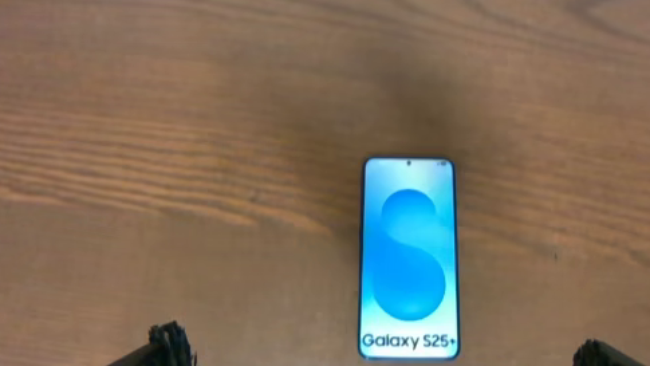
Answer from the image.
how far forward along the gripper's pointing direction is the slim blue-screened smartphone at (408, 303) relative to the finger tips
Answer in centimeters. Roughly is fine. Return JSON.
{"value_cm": 19}
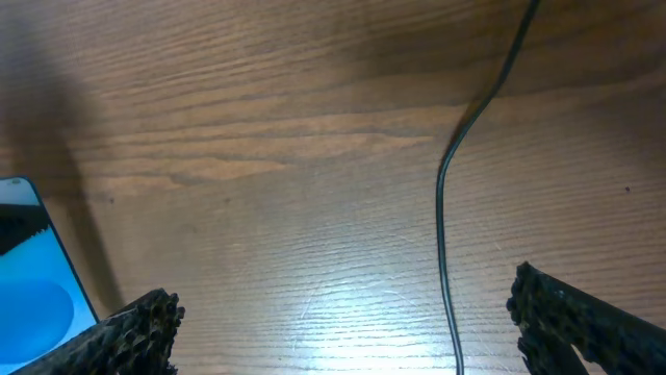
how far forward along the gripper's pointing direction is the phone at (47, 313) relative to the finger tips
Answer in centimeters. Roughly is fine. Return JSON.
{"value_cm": 11}
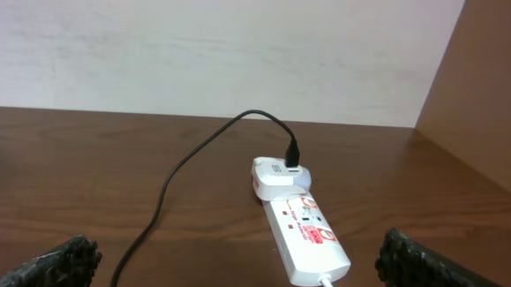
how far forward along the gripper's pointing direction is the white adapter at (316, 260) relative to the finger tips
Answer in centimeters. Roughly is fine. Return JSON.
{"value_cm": 14}
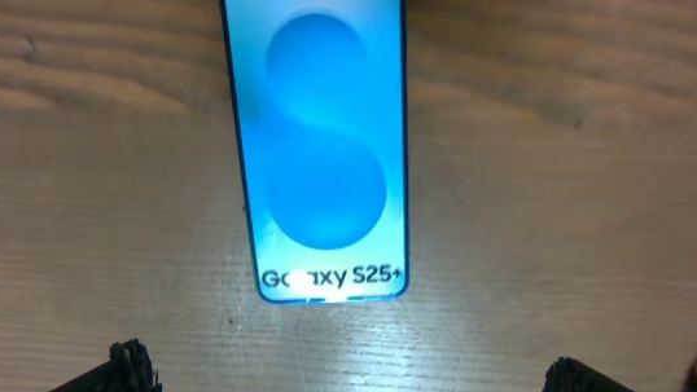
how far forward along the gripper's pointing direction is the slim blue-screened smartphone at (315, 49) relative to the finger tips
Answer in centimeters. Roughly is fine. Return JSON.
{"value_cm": 12}
